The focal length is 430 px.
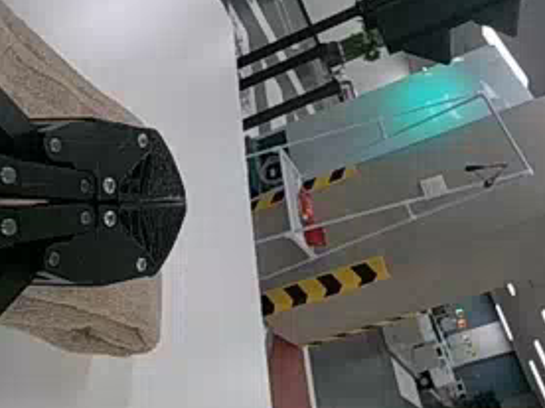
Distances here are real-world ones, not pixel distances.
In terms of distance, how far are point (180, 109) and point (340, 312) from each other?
7.081 ft

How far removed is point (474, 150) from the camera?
2158mm

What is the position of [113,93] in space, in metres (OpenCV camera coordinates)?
(-0.144, -0.102, 0.415)

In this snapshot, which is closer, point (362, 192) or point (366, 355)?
point (362, 192)

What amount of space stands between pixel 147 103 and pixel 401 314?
2496mm

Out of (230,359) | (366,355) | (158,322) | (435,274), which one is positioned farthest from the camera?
(366,355)

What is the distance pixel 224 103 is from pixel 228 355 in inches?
15.12

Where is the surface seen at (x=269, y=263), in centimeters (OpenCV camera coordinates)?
(-0.8, 32.2, 235.9)

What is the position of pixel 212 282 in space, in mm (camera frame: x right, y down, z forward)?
(-60, 81, 451)

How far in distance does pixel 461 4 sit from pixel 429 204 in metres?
0.956

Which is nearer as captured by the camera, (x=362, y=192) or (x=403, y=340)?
(x=362, y=192)

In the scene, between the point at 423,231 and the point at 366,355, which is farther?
the point at 366,355

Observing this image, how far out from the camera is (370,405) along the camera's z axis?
166.75 inches

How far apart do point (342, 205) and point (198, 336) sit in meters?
2.039

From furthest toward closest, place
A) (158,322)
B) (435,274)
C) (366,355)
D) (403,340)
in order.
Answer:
(403,340) → (366,355) → (435,274) → (158,322)

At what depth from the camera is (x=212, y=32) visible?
0.733m

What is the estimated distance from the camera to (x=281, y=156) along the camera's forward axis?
2262 millimetres

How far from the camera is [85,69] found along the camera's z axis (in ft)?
1.277

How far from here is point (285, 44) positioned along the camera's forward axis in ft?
6.902

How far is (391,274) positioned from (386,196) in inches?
16.97

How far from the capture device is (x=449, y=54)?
201.5 centimetres

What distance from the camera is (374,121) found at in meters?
2.333

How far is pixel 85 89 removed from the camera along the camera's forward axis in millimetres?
307
